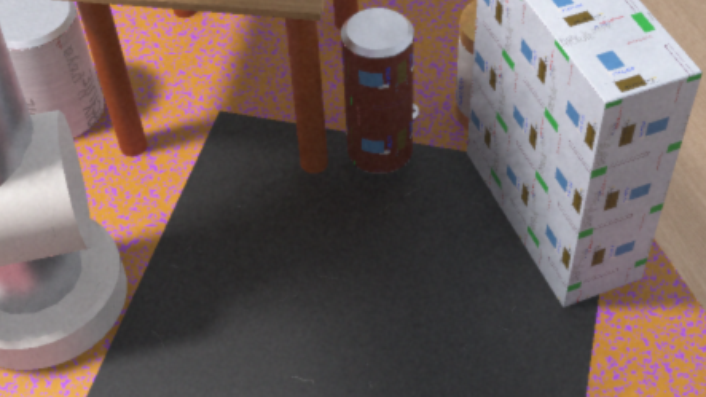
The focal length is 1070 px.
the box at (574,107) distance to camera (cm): 65.1
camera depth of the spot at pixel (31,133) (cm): 67.1
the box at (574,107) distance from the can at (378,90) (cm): 17.8
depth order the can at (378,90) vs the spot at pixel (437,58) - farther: spot at pixel (437,58)
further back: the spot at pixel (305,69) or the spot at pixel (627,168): spot at pixel (305,69)
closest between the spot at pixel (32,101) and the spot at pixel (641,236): spot at pixel (641,236)
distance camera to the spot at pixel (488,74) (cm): 77.1
